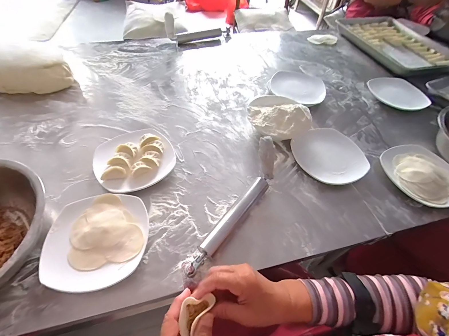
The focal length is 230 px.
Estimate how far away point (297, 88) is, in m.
0.767
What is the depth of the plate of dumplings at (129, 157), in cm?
54.8
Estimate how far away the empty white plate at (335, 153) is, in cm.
58.6
